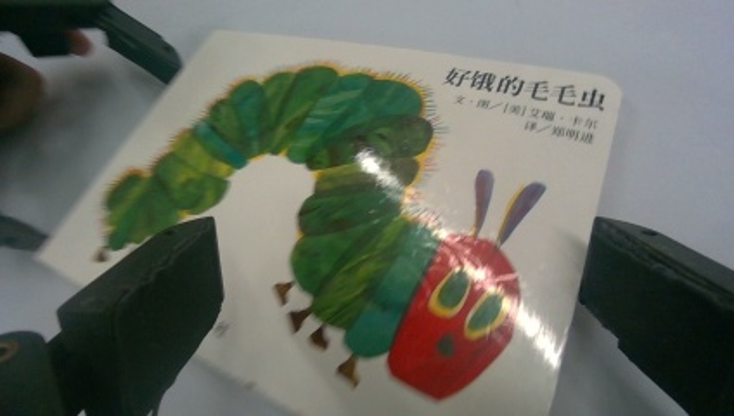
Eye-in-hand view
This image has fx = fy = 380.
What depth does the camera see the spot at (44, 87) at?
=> 22.9 cm
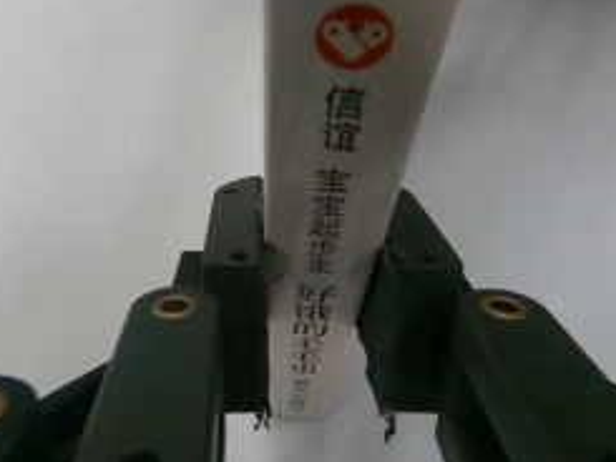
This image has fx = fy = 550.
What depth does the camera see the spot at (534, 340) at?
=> 7.1 cm
